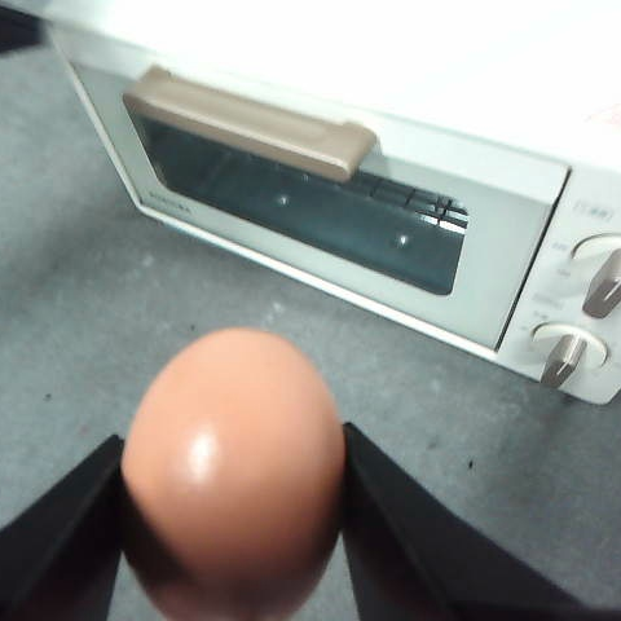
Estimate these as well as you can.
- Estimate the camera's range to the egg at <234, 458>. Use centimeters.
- Close to 9.6 centimeters.
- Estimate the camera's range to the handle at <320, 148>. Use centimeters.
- Close to 26.7 centimeters.
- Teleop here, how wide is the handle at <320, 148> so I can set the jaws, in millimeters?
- My estimate is 27 millimeters.
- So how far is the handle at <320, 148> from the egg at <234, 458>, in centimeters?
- I'd say 20.2 centimeters.
